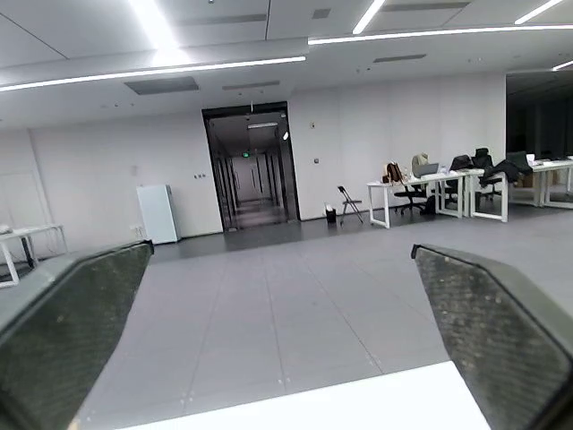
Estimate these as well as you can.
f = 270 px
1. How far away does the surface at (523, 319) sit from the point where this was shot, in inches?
Roughly 2 inches
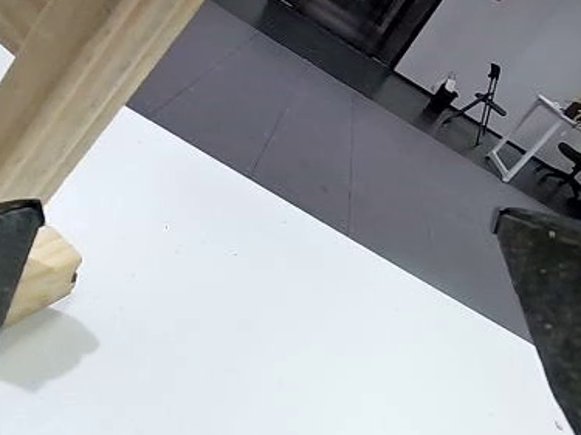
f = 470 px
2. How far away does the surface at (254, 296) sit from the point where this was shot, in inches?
Roughly 12 inches
